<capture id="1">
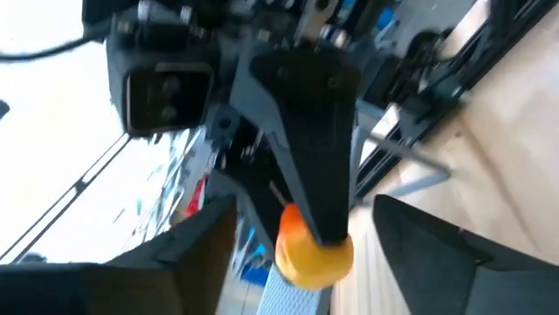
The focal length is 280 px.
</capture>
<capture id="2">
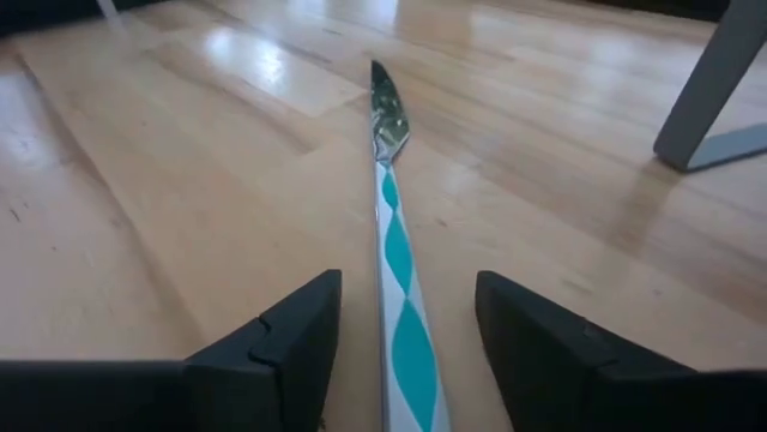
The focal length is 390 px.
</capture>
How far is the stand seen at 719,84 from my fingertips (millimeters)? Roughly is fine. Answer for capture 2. 118 mm.
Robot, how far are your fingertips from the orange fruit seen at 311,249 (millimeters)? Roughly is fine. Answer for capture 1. 15 mm.
